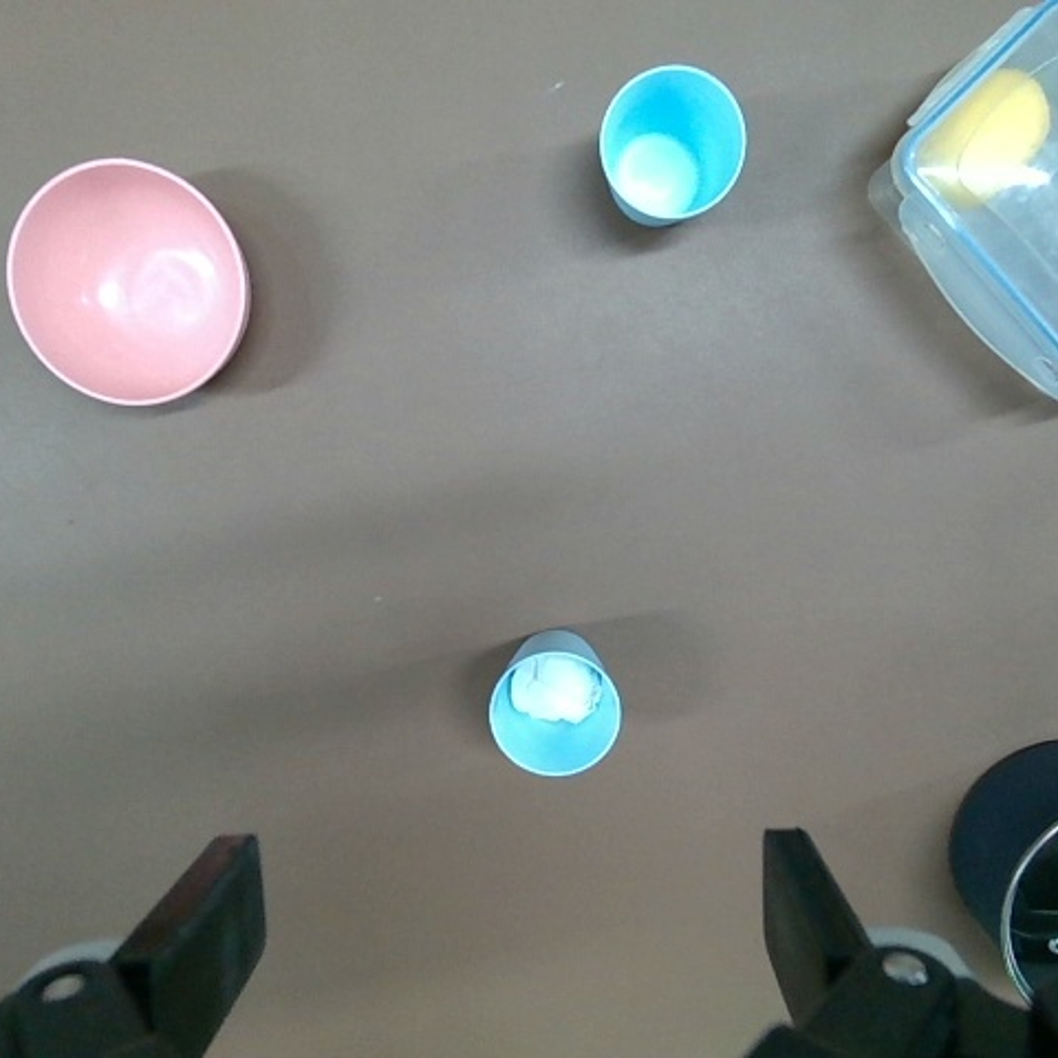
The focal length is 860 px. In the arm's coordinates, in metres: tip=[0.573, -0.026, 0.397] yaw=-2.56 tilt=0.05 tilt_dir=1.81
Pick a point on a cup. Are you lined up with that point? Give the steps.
Cup: at (554, 706)
Where the gripper would land: (559, 525)
Gap right in the picture ≈ -0.004 m
Gap up in the picture ≈ -0.115 m
Picture right, in the arm's axes = (cos(yaw), sin(yaw)) = (cos(-2.56), sin(-2.56)) = (-0.836, -0.549)
Picture up, in the arm's axes = (-sin(yaw), cos(yaw)) = (0.549, -0.836)
Move = gap right × picture right + gap up × picture up = -0.004 × (-0.836, -0.549) + (-0.115) × (0.549, -0.836) = (-0.060, 0.098) m
New position = tip + move = (0.573, -0.026) + (-0.060, 0.098) = (0.513, 0.072) m
Length of the move = √((-0.060)² + 0.098²) = 0.115 m
Lined up (within 0.02 m)? 0.115 ≥ 0.02, so no
